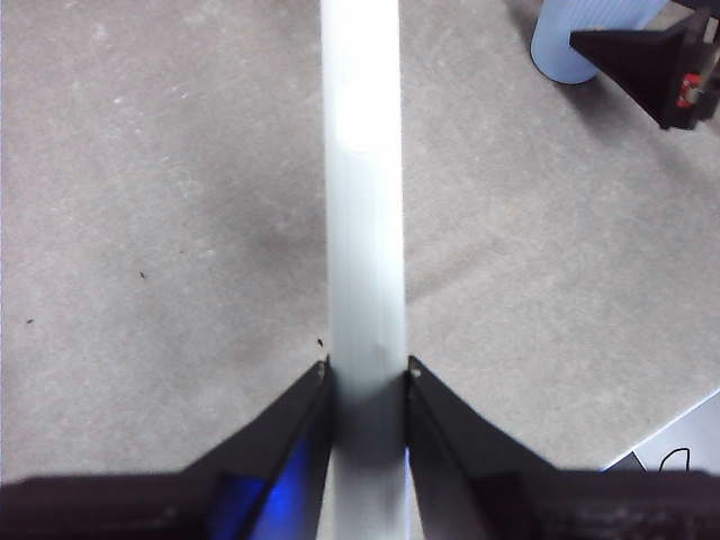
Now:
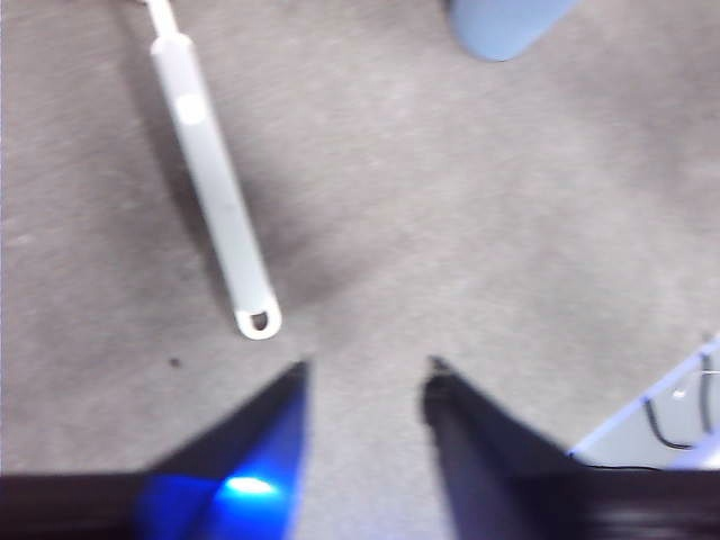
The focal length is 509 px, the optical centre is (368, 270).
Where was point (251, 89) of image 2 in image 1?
hidden
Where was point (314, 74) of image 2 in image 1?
[416, 115]
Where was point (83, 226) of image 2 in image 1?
[249, 242]
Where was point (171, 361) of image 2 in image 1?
[318, 341]
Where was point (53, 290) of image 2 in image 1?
[230, 289]
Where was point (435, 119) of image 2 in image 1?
[520, 143]
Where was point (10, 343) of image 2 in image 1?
[202, 328]
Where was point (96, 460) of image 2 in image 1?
hidden
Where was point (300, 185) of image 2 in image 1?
[409, 203]
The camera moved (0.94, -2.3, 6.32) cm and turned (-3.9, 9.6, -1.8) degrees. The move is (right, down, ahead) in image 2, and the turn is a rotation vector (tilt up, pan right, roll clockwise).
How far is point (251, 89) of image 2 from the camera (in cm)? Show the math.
Same point in image 1: hidden, so can't triangulate
Depth ≈ 29.8 cm
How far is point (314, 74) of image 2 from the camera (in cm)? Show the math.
Same point in image 1: (416, 115)
Lens distortion: small
Without the rotation = (416, 115) rotated by (3.9, -9.6, 1.8) degrees = (336, 77)
Shift in x = 336 − 314 = 22 px
Pixels from centre = 336 − 368 = -32 px
Depth = (focal length × move right − pixels from centre × move ahead) ÷ shift = (509 × 0.94 − (-32) × 6.32) ÷ 22 = (478.46 − (-202.24)) ÷ 22 = 680.7 ÷ 22 = 30.9 cm
